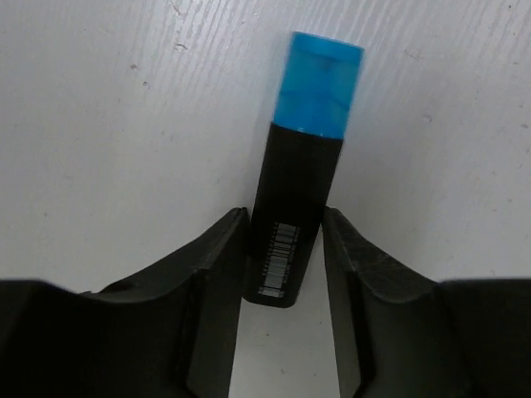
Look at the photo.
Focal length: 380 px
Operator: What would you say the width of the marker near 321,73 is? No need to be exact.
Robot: 1 in
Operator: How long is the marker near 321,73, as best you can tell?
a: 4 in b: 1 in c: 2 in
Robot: a
